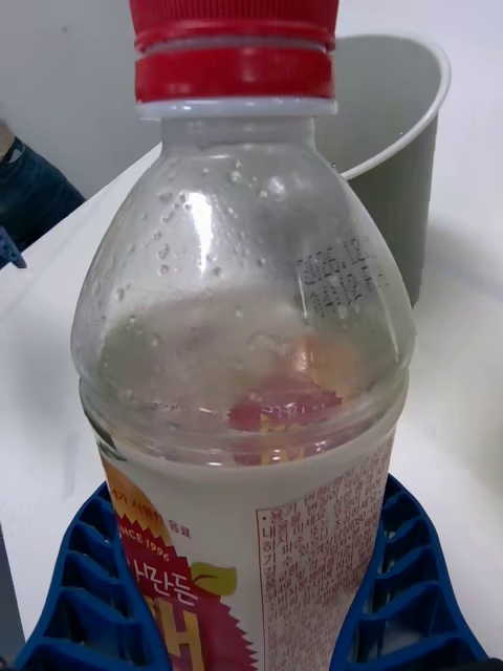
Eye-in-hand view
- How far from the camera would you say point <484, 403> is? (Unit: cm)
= 37.0
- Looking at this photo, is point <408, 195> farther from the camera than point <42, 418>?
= No.
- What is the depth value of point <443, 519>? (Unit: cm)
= 33.2
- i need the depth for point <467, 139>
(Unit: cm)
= 54.7
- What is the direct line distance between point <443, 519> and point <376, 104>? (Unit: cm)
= 36.8
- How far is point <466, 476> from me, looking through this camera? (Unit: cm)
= 34.3
